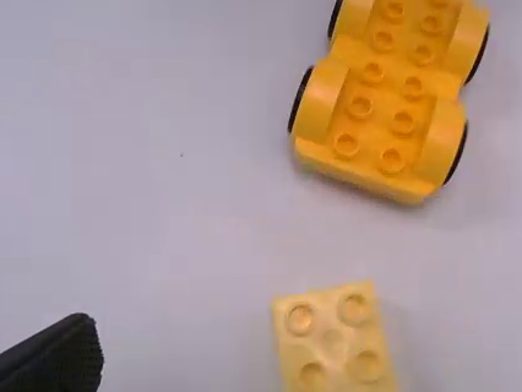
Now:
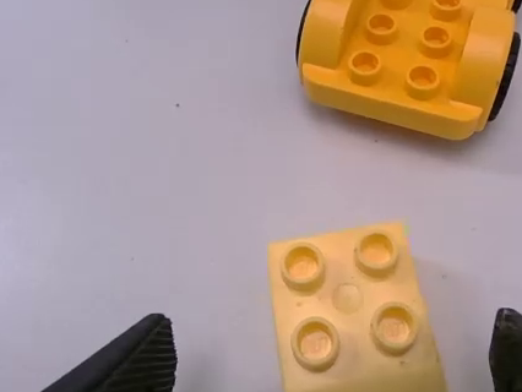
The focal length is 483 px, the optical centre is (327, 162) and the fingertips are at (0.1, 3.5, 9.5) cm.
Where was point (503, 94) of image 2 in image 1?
[453, 170]
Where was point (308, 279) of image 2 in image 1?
[305, 329]
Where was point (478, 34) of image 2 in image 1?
[438, 130]
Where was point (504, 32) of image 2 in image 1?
[457, 125]
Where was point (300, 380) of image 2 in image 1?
out of view
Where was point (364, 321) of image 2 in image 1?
[345, 361]
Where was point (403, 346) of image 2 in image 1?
[373, 379]
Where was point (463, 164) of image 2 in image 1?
[417, 219]
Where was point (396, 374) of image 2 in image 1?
out of view
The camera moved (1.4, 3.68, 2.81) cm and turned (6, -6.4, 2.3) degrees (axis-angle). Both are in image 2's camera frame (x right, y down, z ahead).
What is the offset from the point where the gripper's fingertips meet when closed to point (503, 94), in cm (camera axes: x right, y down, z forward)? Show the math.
Same point in image 1: (453, 170)
Lens distortion: small
Without the rotation = (453, 170) rotated by (-6, 6.4, -2.3) degrees = (515, 216)
Parallax in y = 216 - 94 = 122 px
Pixels from centre = 216 - 162 = 54 px
Depth = (focal length × move down - pixels from centre × move ahead) / parallax = (483 × 3.68 - 54 × 2.81) / 122 = (1777.44 - 151.74) / 122 = 1625.7 / 122 = 13.3 cm
Right of the camera = (x - centre x) × depth / focal length = (503 - 327) × 13.3 / 483 = 4.8 cm
Down from the camera = (y - centre y) × depth / focal length = (94 - 162) × 13.3 / 483 = -1.9 cm
From the fingertips = (right, down, depth) - fingertips = (4.8, -1.9, 13.3) - (0.1, 3.5, 9.5) = (4.7, -5.4, 3.8) cm
Between the fingers? no
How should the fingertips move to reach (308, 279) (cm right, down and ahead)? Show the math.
Same point in image 1: (305, 329)
Lens distortion: small
Without the rotation = (305, 329) rotated by (-6, 6.4, -2.3) degrees = (367, 388)
Parallax in y = 388 - 279 = 109 px
Pixels from centre = 388 - 162 = 226 px
Depth = (focal length × move down - pixels from centre × move ahead) / parallax = (483 × 3.68 - 226 × 2.81) / 109 = (1777.44 - 635.06) / 109 = 1142.38 / 109 = 10.5 cm
Right of the camera = (x - centre x) × depth / focal length = (308 - 327) × 10.5 / 483 = -0.4 cm
Down from the camera = (y - centre y) × depth / focal length = (279 - 162) × 10.5 / 483 = 2.5 cm
From the fingertips = (right, down, depth) - fingertips = (-0.4, 2.5, 10.5) - (0.1, 3.5, 9.5) = (-0.5, -1.0, 1.0) cm
Between the fingers? maybe
